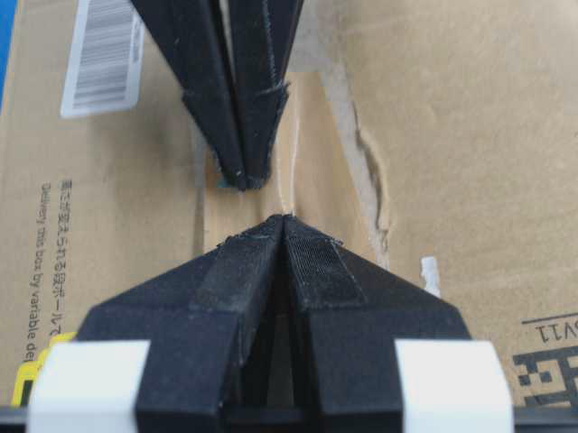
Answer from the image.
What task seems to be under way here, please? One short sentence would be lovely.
A robot or hand-held gripper seems to be tearing open a cardboard package.
does the spot at pixel (196, 335) sit further than 100 mm away from the lens
Yes or no?
No
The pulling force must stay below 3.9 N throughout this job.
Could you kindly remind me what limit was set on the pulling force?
The pulling force must stay below 3.9 N.
From this vantage point, how far off is the spot at pixel (201, 152)? (Unit: millimeters)
183 mm
which is nearer, the barcode label at pixel (104, 57) or the tape at pixel (312, 170)
The tape
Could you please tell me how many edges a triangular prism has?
Nine edges.
Give me the range from the camera to the spot at pixel (59, 115). (Unit: millimeters)
204 mm
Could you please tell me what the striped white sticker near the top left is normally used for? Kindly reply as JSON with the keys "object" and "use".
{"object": "barcode label", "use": "letting a scanner identify or track a package"}
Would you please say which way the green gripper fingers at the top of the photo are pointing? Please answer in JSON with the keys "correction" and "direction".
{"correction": "the gripper fingers at the top are black, not green", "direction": "downwards"}
